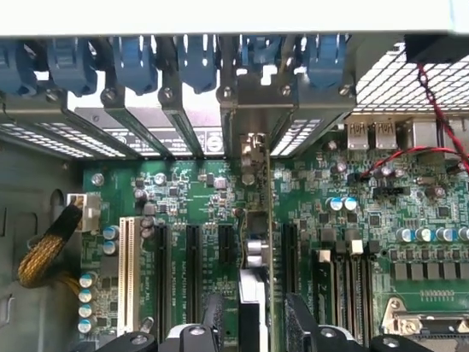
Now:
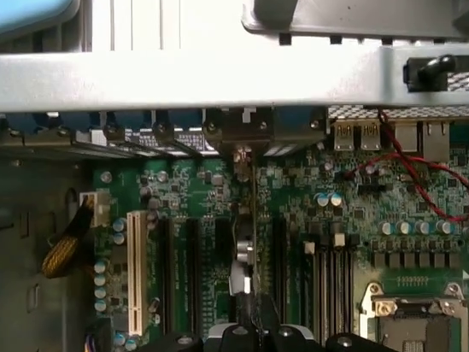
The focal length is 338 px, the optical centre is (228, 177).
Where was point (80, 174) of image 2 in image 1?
[69, 176]
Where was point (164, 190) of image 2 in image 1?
[161, 194]
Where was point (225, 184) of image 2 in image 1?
[229, 187]
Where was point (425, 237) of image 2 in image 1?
[448, 246]
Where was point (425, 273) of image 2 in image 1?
[451, 287]
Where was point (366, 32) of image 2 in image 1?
hidden
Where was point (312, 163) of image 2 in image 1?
[322, 165]
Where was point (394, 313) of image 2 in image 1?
[419, 333]
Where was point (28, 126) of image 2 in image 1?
[11, 85]
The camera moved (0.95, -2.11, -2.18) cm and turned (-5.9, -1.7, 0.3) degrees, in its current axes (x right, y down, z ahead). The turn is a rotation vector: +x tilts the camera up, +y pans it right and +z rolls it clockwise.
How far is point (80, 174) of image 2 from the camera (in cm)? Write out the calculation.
Same point in image 1: (69, 176)
Lens distortion: small
Without the rotation = (69, 176) rotated by (5.9, 1.7, -0.3) degrees = (80, 142)
Parallax in y = 142 − 174 = -32 px
Pixels from centre = 142 − 177 = -35 px
Depth = (focal length × move down − pixels from centre × move ahead) ÷ parallax = (338 × (-2.11) − (-35) × (-2.18)) ÷ (-32) = (-713.18 − 76.3) ÷ (-32) = -789.48 ÷ (-32) = 24.7 cm
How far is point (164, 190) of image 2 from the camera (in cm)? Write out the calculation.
Same point in image 1: (161, 194)
Lens distortion: small
Without the rotation = (161, 194) rotated by (5.9, 1.7, -0.3) degrees = (171, 159)
Parallax in y = 159 − 190 = -31 px
Pixels from centre = 159 − 177 = -18 px
Depth = (focal length × move down − pixels from centre × move ahead) ÷ parallax = (338 × (-2.11) − (-18) × (-2.18)) ÷ (-31) = (-713.18 − 39.24) ÷ (-31) = -752.42 ÷ (-31) = 24.3 cm
